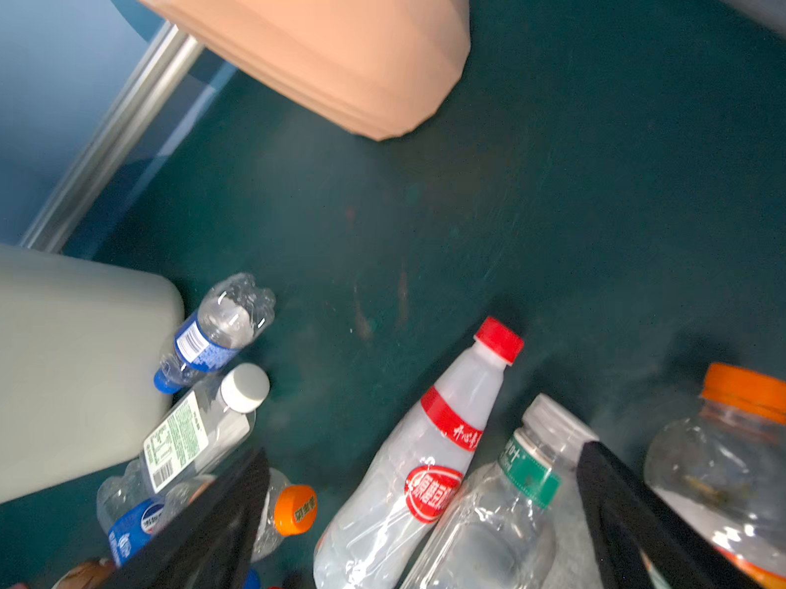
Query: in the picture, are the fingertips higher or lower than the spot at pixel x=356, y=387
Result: Lower
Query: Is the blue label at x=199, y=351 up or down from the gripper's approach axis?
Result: Down
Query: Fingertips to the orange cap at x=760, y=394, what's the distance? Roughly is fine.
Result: ~17 centimeters
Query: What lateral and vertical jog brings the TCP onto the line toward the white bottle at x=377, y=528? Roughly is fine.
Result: Left: 2 centimeters, down: 15 centimeters
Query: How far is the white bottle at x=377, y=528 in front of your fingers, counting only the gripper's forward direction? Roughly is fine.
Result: ~6 centimeters
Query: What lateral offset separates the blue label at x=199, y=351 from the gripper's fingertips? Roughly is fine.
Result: Left: 20 centimeters
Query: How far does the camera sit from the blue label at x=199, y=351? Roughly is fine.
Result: ~31 centimeters
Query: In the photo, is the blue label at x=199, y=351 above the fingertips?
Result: Yes
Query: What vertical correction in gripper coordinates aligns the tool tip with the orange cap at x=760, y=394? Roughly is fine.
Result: Down: 3 centimeters
